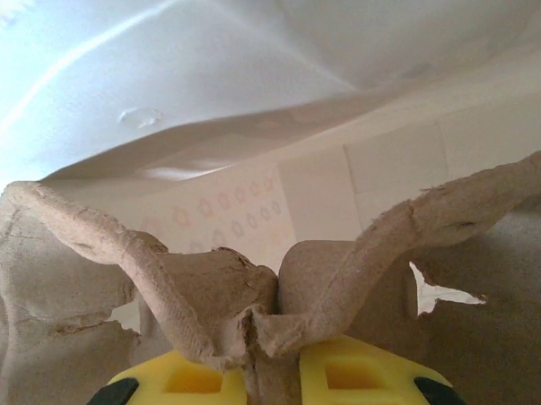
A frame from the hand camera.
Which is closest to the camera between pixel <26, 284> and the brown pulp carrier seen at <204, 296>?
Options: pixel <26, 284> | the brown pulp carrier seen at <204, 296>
the brown pulp carrier seen at <204, 296>

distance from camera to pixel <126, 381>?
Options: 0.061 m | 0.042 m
0.061 m

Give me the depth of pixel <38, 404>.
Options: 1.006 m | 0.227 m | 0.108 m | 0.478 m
0.108 m

